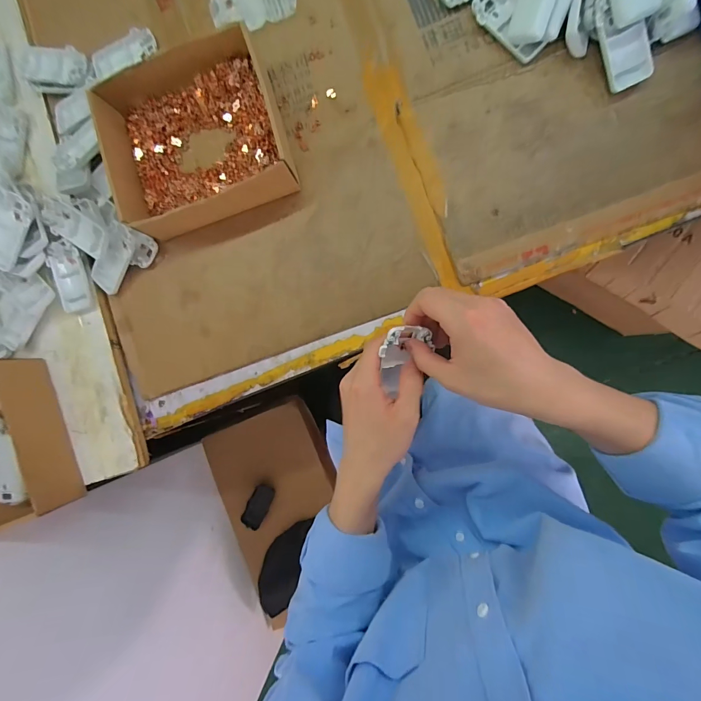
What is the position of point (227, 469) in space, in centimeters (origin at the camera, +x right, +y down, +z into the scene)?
(-29.9, 28.9, 85.7)

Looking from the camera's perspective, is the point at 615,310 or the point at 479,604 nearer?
the point at 479,604

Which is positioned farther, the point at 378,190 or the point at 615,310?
the point at 615,310

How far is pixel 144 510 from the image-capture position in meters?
0.672

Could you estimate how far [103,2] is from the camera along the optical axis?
493mm

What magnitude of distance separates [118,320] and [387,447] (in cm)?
41.7

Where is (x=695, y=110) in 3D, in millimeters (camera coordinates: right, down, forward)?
(371, -259, 380)

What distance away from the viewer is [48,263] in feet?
1.554

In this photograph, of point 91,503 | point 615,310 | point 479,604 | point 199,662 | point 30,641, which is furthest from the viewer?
point 615,310

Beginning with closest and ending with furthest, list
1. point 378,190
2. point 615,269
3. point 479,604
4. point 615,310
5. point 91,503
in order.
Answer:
point 479,604, point 378,190, point 91,503, point 615,269, point 615,310

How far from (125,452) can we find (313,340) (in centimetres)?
29.2

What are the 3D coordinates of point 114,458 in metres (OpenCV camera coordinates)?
(-0.320, 0.146, 0.478)

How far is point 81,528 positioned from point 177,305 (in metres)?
0.409

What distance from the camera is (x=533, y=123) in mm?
407

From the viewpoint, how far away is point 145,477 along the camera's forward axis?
687 mm

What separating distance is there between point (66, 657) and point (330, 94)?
2.861 ft

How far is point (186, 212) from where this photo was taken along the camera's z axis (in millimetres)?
409

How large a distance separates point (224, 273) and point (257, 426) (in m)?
0.506

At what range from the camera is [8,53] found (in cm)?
51.3

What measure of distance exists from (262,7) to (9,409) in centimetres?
59.5

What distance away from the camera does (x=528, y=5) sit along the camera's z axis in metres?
0.377

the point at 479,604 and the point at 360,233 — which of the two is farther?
the point at 360,233

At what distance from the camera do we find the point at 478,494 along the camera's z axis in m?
0.409
